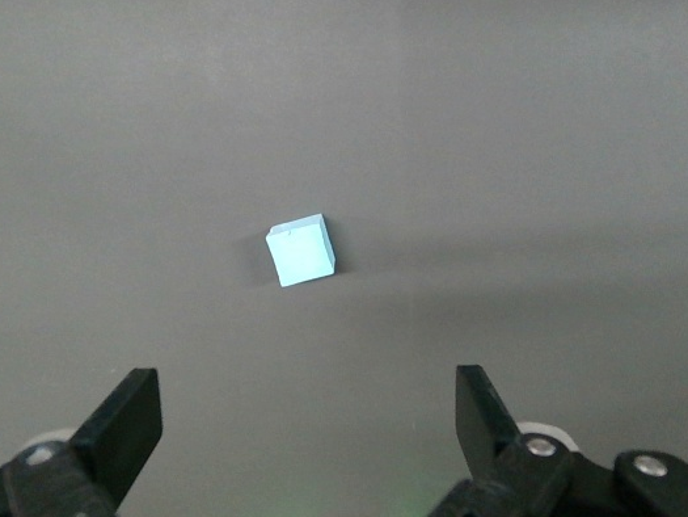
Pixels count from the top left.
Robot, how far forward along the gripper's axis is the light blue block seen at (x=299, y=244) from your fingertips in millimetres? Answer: About 394 mm along the axis.
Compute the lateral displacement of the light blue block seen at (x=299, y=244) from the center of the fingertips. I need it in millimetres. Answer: Should be 37 mm left.
